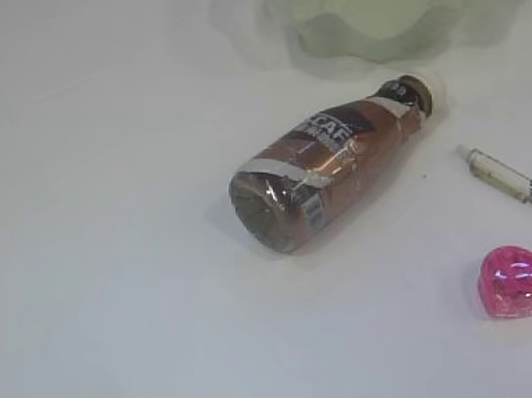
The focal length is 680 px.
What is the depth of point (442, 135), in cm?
47.7
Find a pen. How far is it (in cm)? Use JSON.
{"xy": [485, 167], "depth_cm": 44.5}
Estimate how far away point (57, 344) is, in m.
0.41
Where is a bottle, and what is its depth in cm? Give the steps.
Position in the image: (294, 188)
Opposite edges: (314, 115), (368, 187)
Size in the image = √((368 − 314)² + (187 − 115)²) = 90 px
Actual size ≈ 5.4 cm
Depth = focal length × actual size / size in the image = 680 × 5.4 / 90 = 40.8 cm
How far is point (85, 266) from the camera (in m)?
0.44
